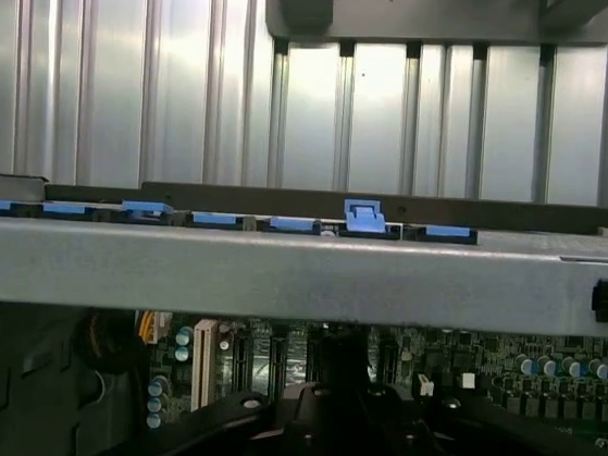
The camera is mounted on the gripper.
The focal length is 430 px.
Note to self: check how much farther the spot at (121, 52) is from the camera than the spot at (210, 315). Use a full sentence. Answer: The camera's distance to the spot at (121, 52) is greater than its distance to the spot at (210, 315) by 6.6 inches.
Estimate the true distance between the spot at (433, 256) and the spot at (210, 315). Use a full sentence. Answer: From the spot at (433, 256) to the spot at (210, 315) it is 1.9 inches.
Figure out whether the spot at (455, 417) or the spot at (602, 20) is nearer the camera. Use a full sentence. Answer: In the depth comparison of the spot at (602, 20) and the spot at (455, 417), the closer one is the spot at (455, 417).
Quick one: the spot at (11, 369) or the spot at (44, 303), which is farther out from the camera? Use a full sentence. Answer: Of the spot at (44, 303) and the spot at (11, 369), the camera is farther from the spot at (11, 369).
